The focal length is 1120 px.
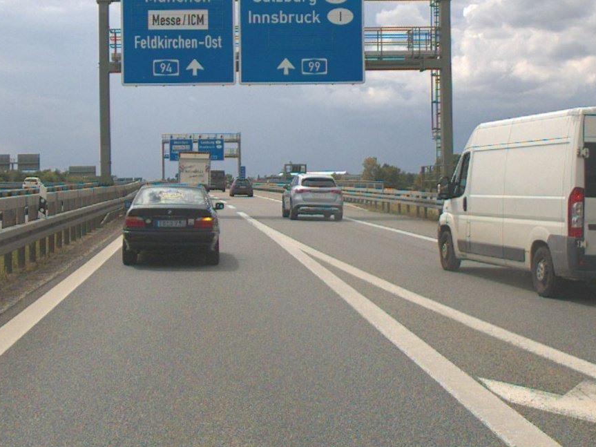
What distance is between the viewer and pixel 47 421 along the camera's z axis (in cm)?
694

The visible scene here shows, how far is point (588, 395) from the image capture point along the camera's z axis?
8116 millimetres

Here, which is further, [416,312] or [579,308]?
[579,308]

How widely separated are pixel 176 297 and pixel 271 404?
22.1 ft

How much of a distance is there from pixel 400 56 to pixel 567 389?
4036cm

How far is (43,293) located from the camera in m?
14.4

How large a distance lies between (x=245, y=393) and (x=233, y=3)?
1567 inches

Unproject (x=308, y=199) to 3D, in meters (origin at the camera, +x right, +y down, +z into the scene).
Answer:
(0.37, -0.80, 39.30)

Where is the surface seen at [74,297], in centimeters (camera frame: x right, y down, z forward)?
(-279, 88, 1387)

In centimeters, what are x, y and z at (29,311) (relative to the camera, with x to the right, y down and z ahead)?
(-302, 94, 1244)

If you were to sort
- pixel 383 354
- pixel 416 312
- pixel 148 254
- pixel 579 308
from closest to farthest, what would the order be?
pixel 383 354 → pixel 416 312 → pixel 579 308 → pixel 148 254

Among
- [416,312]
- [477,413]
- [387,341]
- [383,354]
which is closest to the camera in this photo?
[477,413]

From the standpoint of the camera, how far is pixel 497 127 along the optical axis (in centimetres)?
1729

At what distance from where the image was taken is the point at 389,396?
26.1 ft

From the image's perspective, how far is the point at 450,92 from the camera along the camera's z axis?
48.0 metres

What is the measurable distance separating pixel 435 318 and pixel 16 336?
457 cm

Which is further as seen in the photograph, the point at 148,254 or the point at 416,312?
the point at 148,254

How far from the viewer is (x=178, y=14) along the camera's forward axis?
151ft

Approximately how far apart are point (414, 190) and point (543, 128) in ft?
103

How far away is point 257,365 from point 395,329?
8.56 feet

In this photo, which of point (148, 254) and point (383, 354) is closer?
point (383, 354)

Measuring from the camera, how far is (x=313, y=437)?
6568mm

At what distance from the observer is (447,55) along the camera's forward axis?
47.9m
